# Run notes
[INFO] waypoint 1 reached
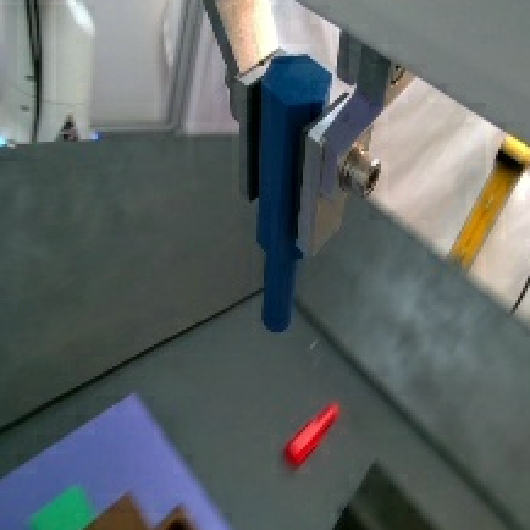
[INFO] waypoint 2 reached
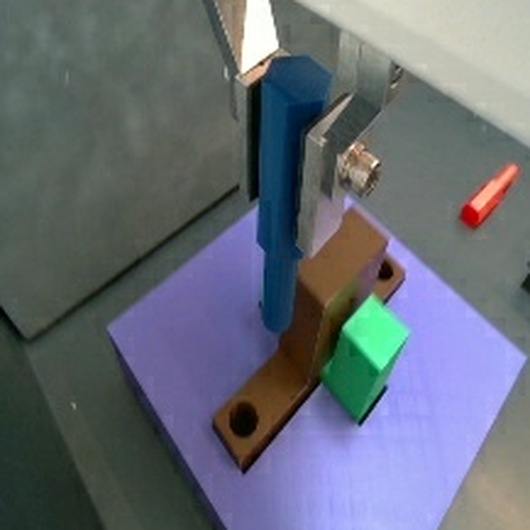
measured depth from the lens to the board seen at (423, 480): 24cm
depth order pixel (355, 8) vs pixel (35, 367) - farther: pixel (35, 367)
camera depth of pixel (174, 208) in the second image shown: 40cm
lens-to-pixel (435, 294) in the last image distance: 32cm
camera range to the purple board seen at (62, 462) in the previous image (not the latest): 31cm
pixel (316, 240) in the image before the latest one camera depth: 13cm
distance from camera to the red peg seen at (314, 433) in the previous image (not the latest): 48cm
